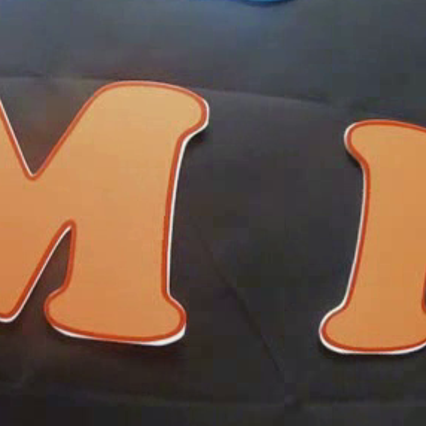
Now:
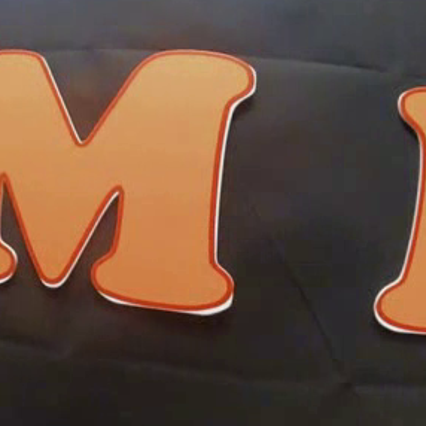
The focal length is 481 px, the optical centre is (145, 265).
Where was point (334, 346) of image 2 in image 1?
[282, 369]
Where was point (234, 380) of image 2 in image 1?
[187, 404]
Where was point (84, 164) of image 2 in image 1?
[35, 197]
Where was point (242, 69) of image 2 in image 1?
[195, 101]
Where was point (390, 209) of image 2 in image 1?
[335, 238]
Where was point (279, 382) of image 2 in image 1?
[230, 403]
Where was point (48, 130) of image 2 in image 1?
out of view
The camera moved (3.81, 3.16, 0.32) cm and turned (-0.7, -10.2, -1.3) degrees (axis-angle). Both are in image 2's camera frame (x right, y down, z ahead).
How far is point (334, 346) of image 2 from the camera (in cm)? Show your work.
In image 1: (282, 369)
Lens distortion: too large to triangulate
Depth by eye ≈ 46.9 cm
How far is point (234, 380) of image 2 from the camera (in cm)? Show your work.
In image 1: (187, 404)
Lens distortion: too large to triangulate
Depth by eye ≈ 49.8 cm
